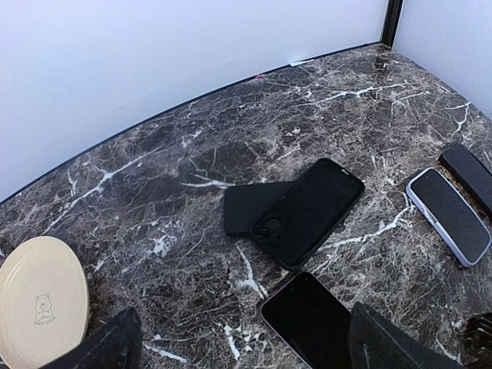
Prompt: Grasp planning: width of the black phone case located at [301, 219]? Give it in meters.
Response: Roughly 0.073 m.

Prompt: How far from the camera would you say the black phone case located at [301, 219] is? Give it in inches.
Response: The depth is 11.8 in.

